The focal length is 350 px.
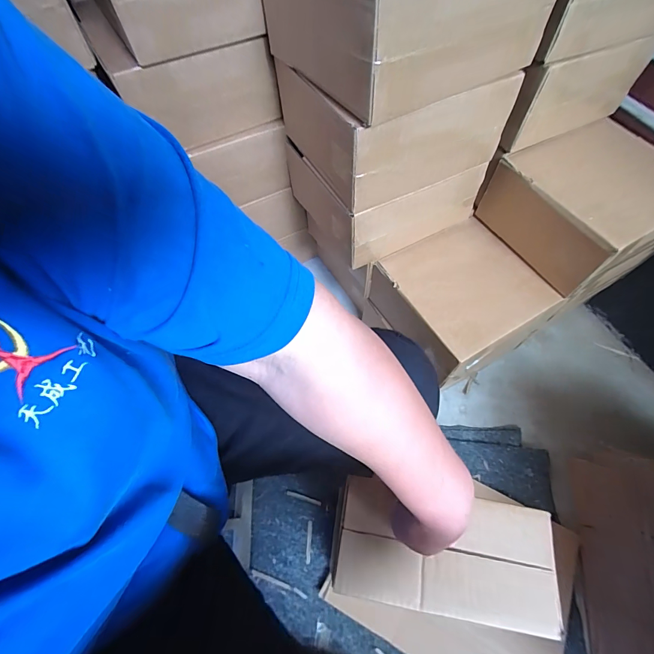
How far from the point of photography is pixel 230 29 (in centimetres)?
44.3

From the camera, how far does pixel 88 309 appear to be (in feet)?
0.58

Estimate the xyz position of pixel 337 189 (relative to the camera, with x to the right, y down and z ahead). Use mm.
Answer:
(16, -204, 507)

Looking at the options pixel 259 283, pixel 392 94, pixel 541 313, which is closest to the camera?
pixel 259 283

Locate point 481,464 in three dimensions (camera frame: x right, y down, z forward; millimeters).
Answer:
(307, 274, 686)

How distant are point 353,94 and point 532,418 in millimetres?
718

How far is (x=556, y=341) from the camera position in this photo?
2.706ft

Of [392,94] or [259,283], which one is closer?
[259,283]

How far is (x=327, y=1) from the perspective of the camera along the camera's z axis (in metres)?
0.35

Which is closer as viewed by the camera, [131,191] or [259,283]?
[131,191]

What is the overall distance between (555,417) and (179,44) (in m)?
0.93

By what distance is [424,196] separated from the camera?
0.53 m

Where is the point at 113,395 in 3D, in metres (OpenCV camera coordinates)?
(-0.122, 0.039, 0.202)

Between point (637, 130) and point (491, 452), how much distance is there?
63.2 centimetres

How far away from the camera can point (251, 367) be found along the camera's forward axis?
0.24 metres

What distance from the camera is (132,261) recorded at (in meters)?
0.16

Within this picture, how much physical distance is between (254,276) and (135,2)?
0.42 meters

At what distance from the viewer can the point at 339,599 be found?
58.1cm

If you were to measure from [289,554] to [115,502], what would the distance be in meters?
0.50

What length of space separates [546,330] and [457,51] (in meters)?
0.69

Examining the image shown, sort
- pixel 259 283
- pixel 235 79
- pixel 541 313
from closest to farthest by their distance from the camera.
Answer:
pixel 259 283 < pixel 235 79 < pixel 541 313

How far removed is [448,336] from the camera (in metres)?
0.55
